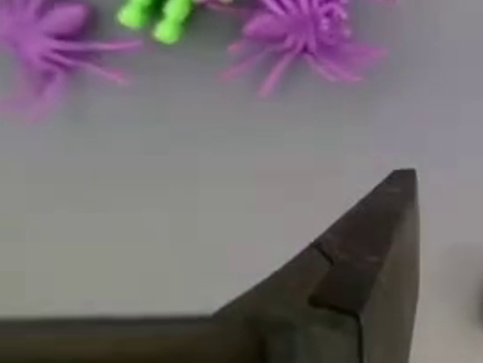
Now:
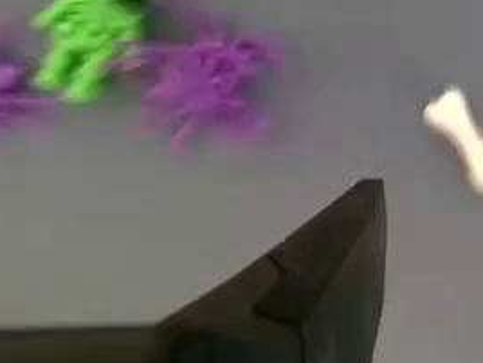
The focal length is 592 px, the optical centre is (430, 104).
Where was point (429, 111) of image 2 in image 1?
out of view
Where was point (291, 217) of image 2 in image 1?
[390, 154]
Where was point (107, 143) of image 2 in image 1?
[190, 88]
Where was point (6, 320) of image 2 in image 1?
[83, 291]
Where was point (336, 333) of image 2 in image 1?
on the gripper
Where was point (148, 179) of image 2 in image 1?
[238, 125]
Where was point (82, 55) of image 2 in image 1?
out of view
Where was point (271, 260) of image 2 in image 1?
on the gripper
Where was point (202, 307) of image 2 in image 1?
on the gripper
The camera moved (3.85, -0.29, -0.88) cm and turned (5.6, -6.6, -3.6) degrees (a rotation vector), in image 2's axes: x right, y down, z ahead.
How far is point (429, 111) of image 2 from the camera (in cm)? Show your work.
Same point in image 1: out of view, so can't triangulate
Estimated depth ≈ 13.5 cm
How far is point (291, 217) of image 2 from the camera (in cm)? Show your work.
Same point in image 1: (390, 154)
Lens distortion: small
Corrected for the turn = (390, 154) rotated by (-5.6, 6.6, 3.6) degrees = (453, 212)
Parallax in x = 453 − 291 = 162 px
Pixels from centre = 453 − 430 = 23 px
Depth = (focal length × move right − pixels from centre × move ahead) ÷ parallax = (592 × 3.85 − 23 × (-0.88)) ÷ 162 = (2279.2 − (-20.24)) ÷ 162 = 2299.44 ÷ 162 = 14.2 cm
